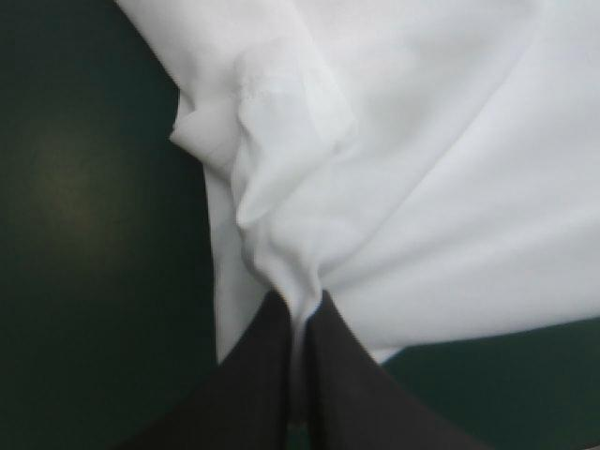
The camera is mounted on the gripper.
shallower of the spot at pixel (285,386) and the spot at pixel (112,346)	the spot at pixel (285,386)
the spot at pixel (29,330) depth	0.184m
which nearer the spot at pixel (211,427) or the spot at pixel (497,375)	the spot at pixel (211,427)
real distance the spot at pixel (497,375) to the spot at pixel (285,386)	0.147m
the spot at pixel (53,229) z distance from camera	0.174m
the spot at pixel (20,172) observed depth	0.168m
